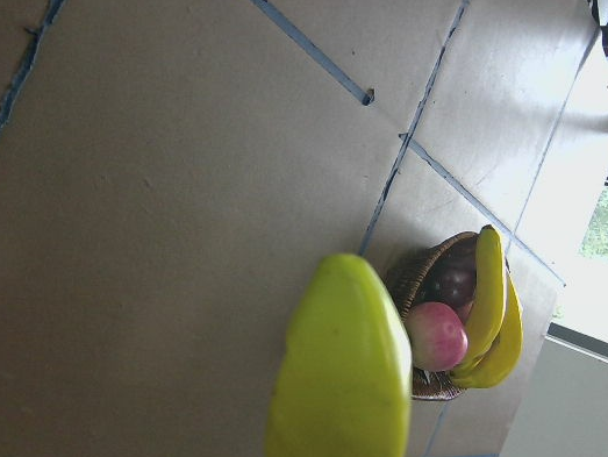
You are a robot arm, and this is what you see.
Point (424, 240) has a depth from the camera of 70.1 cm.
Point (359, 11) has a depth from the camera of 49.8 cm.
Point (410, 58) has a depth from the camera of 57.7 cm.
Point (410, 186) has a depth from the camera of 64.3 cm.
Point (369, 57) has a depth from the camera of 52.5 cm.
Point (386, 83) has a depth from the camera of 55.6 cm.
